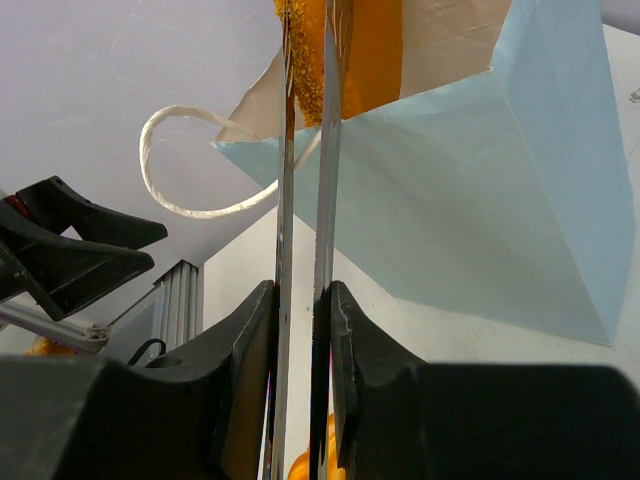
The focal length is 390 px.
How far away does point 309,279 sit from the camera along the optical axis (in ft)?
1.83

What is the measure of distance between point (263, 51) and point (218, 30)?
68 mm

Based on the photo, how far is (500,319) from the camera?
0.35m

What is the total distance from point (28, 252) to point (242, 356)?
297 mm

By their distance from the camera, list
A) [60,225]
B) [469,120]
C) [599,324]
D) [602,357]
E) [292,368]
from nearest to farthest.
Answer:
1. [469,120]
2. [599,324]
3. [602,357]
4. [60,225]
5. [292,368]

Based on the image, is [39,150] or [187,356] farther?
[39,150]

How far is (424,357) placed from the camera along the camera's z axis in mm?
391

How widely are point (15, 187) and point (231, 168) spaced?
348 mm

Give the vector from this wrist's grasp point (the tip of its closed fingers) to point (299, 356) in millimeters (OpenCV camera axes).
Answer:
(-20, 123, 344)

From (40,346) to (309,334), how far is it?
68.6 centimetres

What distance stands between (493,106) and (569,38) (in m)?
0.08

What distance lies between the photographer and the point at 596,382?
0.107ft

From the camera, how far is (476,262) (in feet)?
0.88

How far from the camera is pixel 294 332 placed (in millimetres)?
521

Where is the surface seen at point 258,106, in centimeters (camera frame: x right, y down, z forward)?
(-4.6, -10.4, 29.1)

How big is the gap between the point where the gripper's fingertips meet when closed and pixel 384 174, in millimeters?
87

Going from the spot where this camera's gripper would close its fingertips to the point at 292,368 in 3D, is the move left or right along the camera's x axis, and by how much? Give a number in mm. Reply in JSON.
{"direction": "left", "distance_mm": 29}

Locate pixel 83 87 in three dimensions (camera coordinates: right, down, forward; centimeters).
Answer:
(-34.3, -22.9, 56.1)

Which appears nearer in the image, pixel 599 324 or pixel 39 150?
pixel 599 324

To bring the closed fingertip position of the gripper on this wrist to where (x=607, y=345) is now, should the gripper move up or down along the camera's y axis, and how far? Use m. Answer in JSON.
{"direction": "down", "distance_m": 0.060}

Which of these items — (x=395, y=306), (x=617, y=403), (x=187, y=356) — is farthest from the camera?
(x=395, y=306)

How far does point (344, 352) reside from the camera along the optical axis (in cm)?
8.4

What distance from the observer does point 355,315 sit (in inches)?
4.18

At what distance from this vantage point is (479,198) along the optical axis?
0.19 metres

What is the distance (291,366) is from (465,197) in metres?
0.36

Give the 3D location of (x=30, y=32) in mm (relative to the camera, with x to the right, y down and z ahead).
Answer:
(-380, -280, 509)
